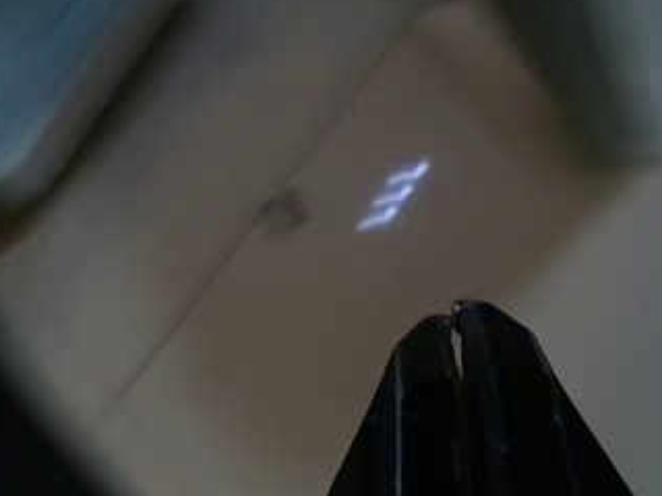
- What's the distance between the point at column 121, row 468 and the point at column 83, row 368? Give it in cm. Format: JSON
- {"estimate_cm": 11.1}
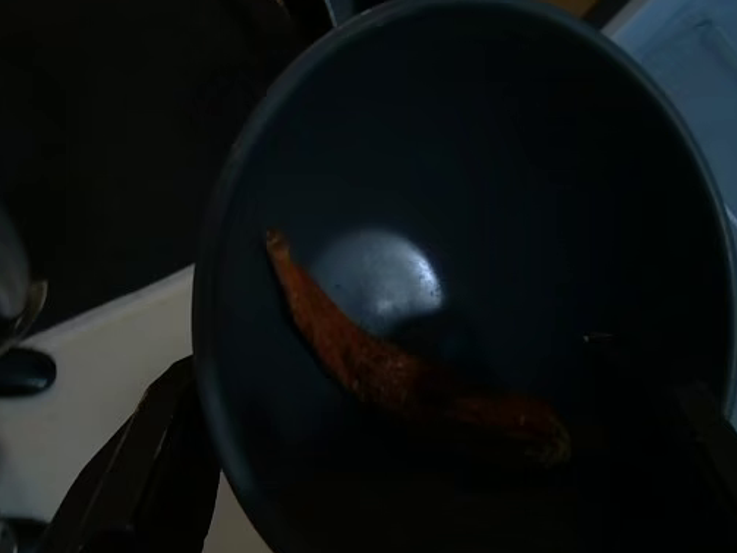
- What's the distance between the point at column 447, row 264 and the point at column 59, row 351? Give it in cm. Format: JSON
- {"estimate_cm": 75.8}
